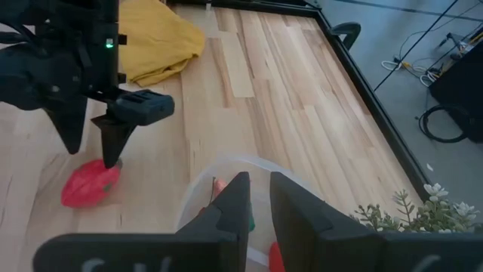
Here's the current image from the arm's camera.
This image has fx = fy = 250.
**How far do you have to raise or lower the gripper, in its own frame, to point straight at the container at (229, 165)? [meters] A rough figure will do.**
Down by 0.12 m

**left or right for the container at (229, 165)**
Left

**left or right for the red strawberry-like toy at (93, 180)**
Left

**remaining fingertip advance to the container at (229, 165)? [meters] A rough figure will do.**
About 0.24 m

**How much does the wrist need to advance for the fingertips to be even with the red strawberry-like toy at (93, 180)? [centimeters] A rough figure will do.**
About 15 cm

